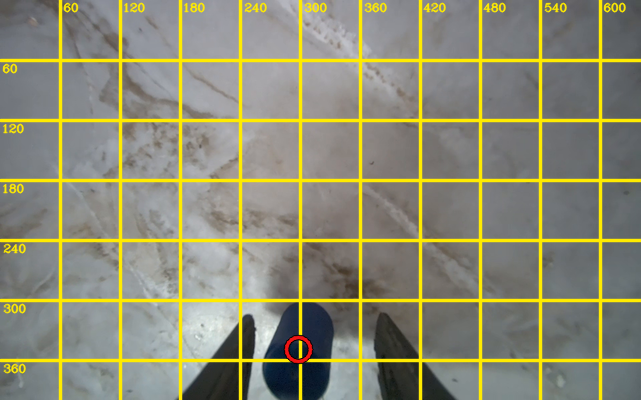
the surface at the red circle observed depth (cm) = 7.9
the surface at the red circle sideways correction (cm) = left: 0.5
